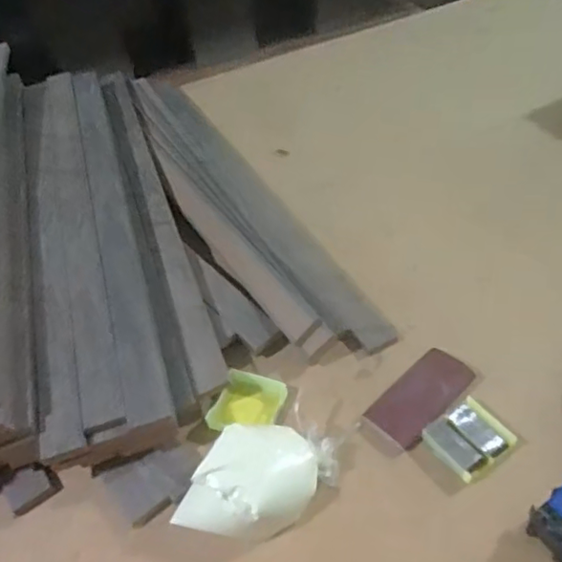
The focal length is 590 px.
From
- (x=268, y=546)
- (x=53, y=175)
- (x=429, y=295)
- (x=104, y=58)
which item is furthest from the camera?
(x=104, y=58)

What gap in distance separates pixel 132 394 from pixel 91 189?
1.100ft

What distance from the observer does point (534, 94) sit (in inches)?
37.64

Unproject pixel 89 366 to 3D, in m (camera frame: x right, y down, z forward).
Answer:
(-0.193, 0.086, 0.599)

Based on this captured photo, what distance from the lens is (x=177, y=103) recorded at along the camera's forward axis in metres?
1.062

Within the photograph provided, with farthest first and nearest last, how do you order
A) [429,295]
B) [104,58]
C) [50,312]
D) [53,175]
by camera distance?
[104,58] > [53,175] > [429,295] > [50,312]

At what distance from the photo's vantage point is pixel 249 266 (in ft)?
2.442

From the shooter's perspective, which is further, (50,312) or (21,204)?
(21,204)

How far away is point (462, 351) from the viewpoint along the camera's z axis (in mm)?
661

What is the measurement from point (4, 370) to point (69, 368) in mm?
59

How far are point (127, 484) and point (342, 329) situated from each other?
0.922 feet

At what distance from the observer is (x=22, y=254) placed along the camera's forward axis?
706 mm

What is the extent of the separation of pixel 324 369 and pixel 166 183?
37.2 cm

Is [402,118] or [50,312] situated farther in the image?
[402,118]

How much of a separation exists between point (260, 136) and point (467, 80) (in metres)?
0.368

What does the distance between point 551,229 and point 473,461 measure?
0.375m

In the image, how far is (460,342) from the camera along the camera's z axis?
66.9 cm

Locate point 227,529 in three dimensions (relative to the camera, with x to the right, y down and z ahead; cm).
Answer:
(-4.5, 21.1, 50.4)

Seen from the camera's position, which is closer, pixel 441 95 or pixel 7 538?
pixel 7 538

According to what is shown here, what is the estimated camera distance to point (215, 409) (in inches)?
24.51

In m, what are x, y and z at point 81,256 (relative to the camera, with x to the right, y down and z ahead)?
(-0.236, -0.029, 0.703)

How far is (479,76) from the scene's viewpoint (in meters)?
1.007

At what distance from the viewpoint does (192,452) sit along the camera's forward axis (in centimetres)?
59.3
